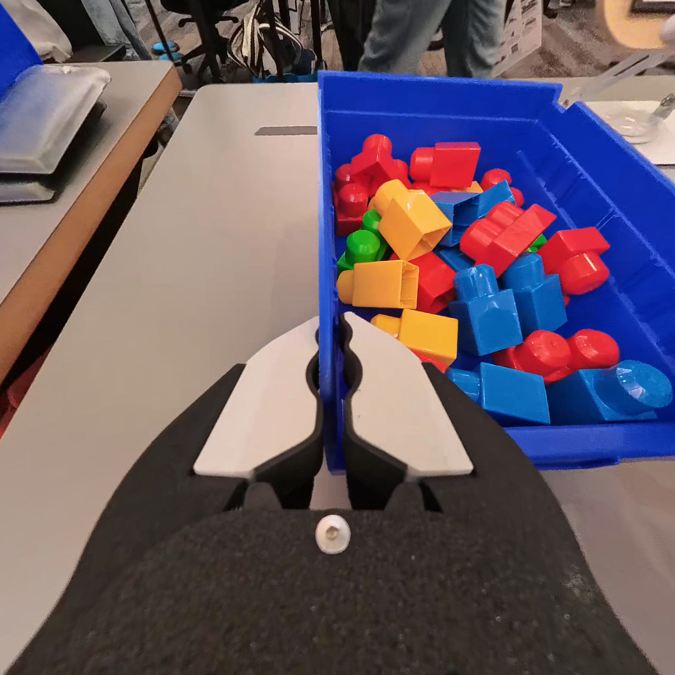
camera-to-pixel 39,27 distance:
642 millimeters
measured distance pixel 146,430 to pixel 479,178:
388 millimeters
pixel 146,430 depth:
203 millimeters
